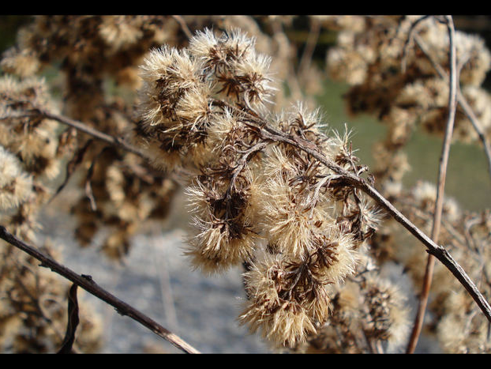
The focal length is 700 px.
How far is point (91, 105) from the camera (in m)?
0.162
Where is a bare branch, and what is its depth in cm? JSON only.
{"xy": [440, 186], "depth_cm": 13.8}
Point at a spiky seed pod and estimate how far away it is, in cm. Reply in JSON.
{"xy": [220, 223], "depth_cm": 12.1}
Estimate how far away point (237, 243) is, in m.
0.122
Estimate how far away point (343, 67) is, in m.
0.164
